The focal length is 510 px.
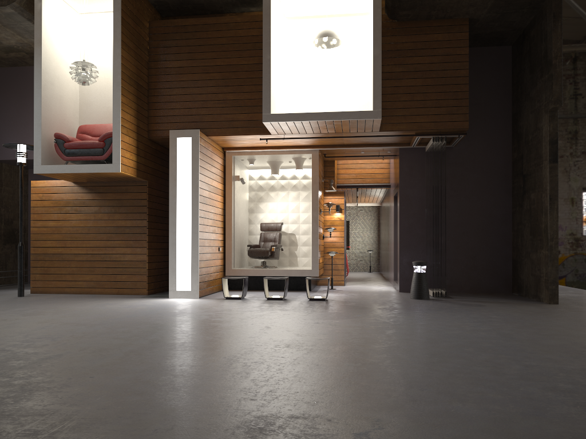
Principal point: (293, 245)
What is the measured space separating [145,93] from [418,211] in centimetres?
594

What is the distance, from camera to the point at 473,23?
936 cm

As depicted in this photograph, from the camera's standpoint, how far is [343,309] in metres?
7.60

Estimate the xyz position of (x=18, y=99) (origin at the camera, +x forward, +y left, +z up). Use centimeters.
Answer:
(1161, 630, 334)

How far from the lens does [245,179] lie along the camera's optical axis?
1227cm

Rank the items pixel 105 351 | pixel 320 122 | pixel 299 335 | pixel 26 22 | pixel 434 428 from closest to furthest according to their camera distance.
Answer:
pixel 434 428 → pixel 105 351 → pixel 299 335 → pixel 320 122 → pixel 26 22

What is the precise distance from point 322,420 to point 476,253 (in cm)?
858

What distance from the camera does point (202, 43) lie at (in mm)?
9737

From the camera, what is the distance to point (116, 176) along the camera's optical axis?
9.21 meters

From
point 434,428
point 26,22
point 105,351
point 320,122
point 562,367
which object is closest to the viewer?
point 434,428

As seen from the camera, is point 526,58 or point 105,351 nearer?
point 105,351

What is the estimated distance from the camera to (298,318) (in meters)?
6.66

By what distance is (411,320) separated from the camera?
6412 mm

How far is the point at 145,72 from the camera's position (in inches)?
383

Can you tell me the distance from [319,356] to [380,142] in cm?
683

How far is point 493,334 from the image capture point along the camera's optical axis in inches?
212

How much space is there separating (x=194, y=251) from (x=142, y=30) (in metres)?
4.33

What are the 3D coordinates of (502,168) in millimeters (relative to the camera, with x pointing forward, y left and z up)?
(10376, -4293, 1556)

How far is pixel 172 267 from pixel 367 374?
20.5 feet

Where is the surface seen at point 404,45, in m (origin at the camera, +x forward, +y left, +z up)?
(9.26, -2.03, 3.65)

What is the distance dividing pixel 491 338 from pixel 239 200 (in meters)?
7.47

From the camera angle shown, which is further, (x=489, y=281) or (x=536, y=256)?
(x=489, y=281)

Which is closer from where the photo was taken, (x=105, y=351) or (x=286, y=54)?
(x=105, y=351)
